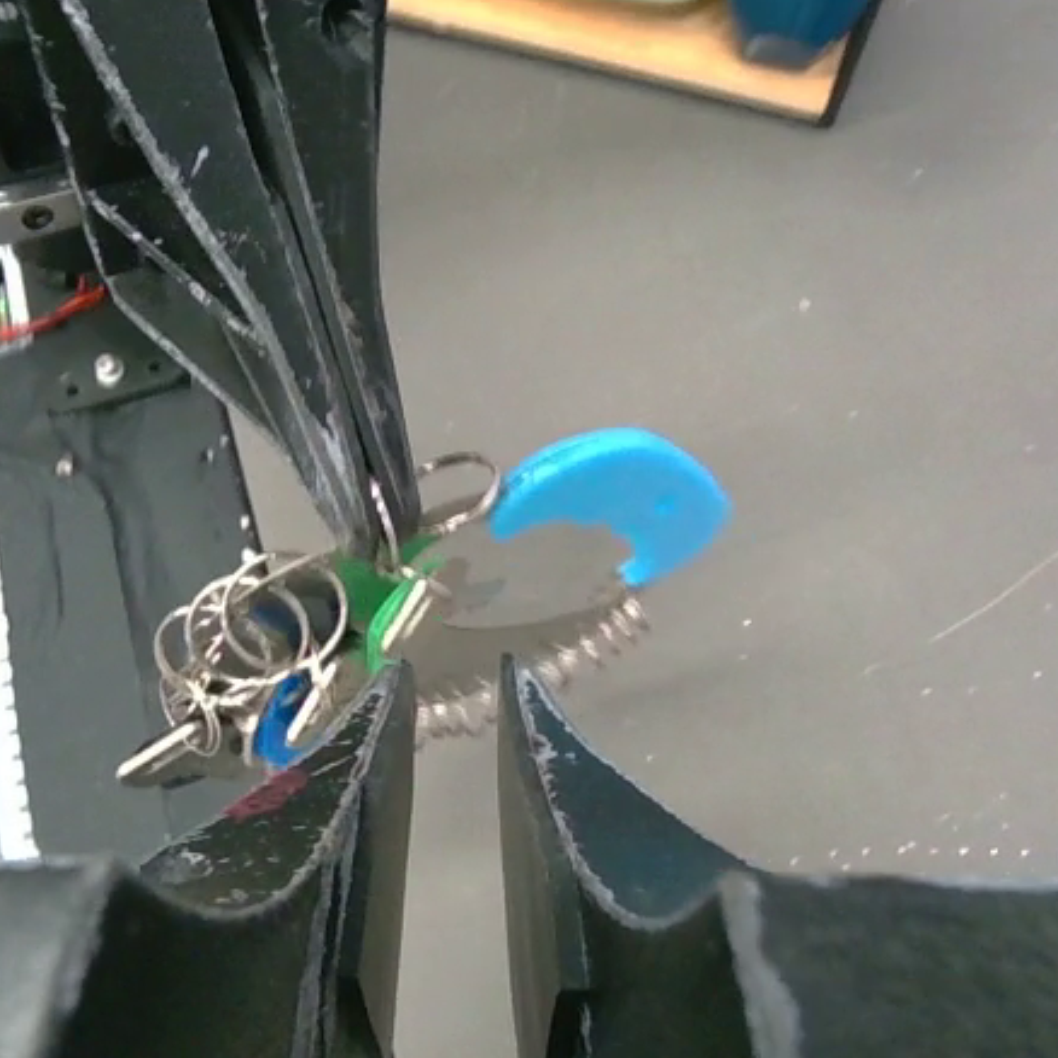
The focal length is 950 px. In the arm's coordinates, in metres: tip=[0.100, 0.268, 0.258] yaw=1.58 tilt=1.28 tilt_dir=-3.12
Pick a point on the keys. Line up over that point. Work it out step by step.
Keys: pixel (269, 670)
Where the gripper would land: (479, 850)
Offset right in the picture ~ -0.037 m
Offset up in the picture ~ 0.009 m
Picture right, in the arm's axes = (cos(yaw), sin(yaw)) = (cos(1.58), sin(1.58)) = (-0.009, 1.000)
Picture up, in the arm's axes = (-sin(yaw), cos(yaw)) = (-1.000, -0.009)
Move = offset right * picture right + offset up * picture up = -0.037 * (-0.009, 1.000) + 0.009 * (-1.000, -0.009) = (-0.009, -0.037) m
New position = tip + move = (0.100, 0.268) + (-0.009, -0.037) = (0.091, 0.231) m
Distance to move = sqrt((-0.009)**2 + (-0.037)**2) = 0.038 m
Already lined up (within 0.02 m)? 0.038 >= 0.02, so no
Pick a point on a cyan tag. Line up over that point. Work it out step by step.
Cyan tag: pixel (614, 501)
Where the gripper would land: (479, 850)
Offset right in the picture ~ 0.030 m
Offset up in the picture ~ 0.045 m
Picture right, in the arm's axes = (cos(yaw), sin(yaw)) = (cos(1.58), sin(1.58)) = (-0.009, 1.000)
Picture up, in the arm's axes = (-sin(yaw), cos(yaw)) = (-1.000, -0.009)
Move = offset right * picture right + offset up * picture up = 0.030 * (-0.009, 1.000) + 0.045 * (-1.000, -0.009) = (-0.045, 0.030) m
New position = tip + move = (0.100, 0.268) + (-0.045, 0.030) = (0.055, 0.298) m
Distance to move = sqrt((-0.045)**2 + 0.030**2) = 0.054 m
Already lined up (within 0.02 m)? 0.054 >= 0.02, so no
